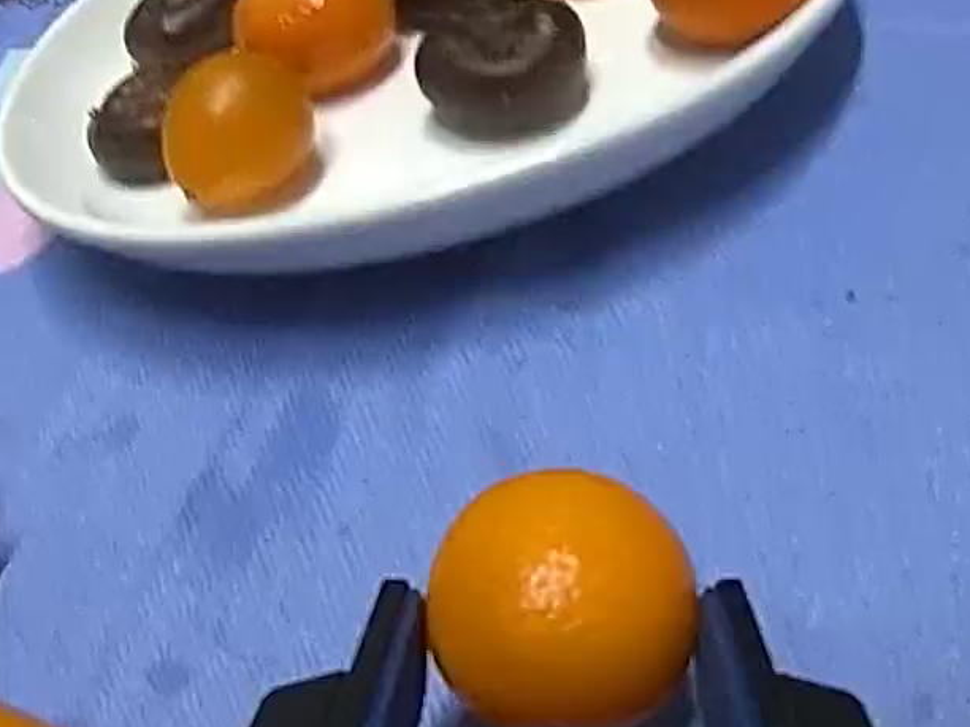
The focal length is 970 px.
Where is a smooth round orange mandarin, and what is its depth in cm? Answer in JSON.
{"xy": [561, 599], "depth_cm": 11.3}
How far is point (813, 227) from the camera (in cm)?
20.2
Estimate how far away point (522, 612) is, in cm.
11.3
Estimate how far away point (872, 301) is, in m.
0.186
